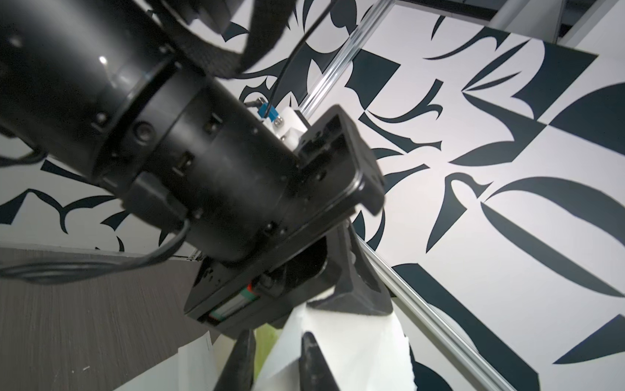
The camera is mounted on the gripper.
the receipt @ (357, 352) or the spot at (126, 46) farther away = receipt @ (357, 352)
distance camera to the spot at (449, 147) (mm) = 586
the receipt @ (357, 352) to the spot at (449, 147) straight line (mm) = 577
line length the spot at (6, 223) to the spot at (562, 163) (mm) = 1056
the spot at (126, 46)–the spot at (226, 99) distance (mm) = 30
